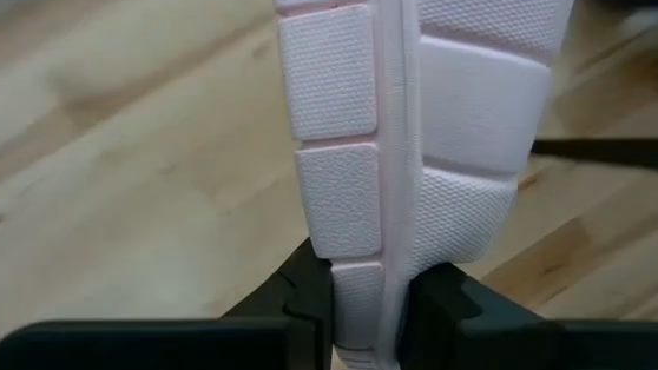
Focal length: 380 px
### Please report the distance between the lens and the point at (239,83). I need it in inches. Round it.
10in

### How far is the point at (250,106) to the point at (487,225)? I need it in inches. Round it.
8in

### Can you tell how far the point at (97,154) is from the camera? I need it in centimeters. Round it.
25cm

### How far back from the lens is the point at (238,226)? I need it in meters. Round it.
0.26m

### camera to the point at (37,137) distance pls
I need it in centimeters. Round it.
24cm

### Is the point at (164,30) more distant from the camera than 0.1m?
Yes

